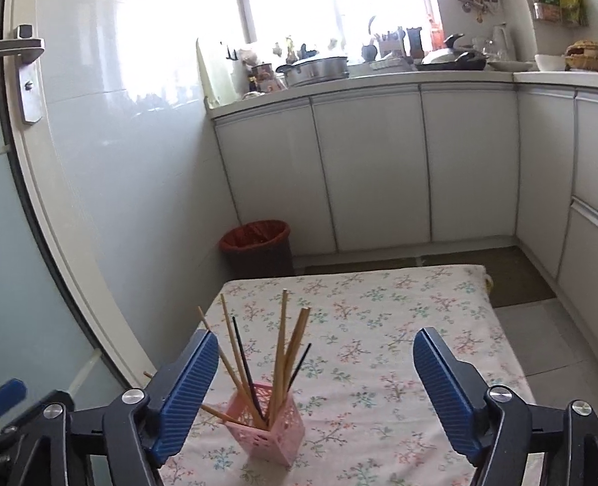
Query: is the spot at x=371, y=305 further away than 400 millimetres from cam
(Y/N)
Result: Y
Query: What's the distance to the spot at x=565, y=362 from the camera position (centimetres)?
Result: 59.6 centimetres
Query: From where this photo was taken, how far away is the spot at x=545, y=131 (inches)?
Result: 28.8 inches
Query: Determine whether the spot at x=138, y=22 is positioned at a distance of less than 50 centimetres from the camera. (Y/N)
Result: N
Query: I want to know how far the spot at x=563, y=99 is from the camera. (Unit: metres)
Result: 0.581 metres
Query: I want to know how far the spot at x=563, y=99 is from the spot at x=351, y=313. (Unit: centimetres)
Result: 86.8 centimetres
